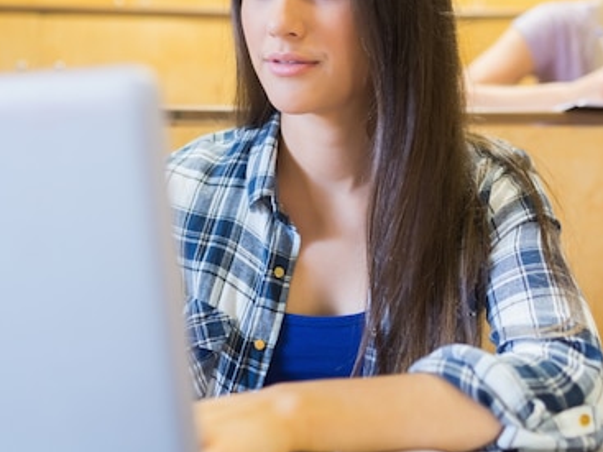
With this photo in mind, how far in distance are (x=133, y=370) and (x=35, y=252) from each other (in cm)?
5

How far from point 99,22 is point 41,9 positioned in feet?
0.46

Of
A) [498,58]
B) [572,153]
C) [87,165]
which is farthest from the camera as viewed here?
[498,58]

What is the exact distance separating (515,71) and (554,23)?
0.15 meters

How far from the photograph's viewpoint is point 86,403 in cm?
34

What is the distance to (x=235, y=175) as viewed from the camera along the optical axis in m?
1.05

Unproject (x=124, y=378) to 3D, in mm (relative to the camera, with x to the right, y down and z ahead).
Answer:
(-58, 50, 330)

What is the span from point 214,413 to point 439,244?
42cm

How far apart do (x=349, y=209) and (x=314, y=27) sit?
205 mm

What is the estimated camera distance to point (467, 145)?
40.1 inches

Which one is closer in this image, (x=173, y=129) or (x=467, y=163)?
(x=467, y=163)

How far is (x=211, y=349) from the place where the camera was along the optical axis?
97 cm

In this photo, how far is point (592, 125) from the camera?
1.49m

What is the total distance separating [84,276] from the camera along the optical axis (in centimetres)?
33

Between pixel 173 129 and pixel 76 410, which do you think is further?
pixel 173 129

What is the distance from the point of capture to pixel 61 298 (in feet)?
1.10

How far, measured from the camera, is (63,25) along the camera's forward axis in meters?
2.47

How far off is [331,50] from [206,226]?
225mm

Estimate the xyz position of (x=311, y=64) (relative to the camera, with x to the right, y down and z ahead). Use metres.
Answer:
(0.01, -0.15, 0.94)

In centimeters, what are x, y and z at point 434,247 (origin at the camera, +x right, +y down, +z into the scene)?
(12, 2, 92)

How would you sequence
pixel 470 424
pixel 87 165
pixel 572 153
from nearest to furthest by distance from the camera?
pixel 87 165 < pixel 470 424 < pixel 572 153

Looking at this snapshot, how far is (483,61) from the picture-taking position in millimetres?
2063

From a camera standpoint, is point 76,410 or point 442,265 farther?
point 442,265
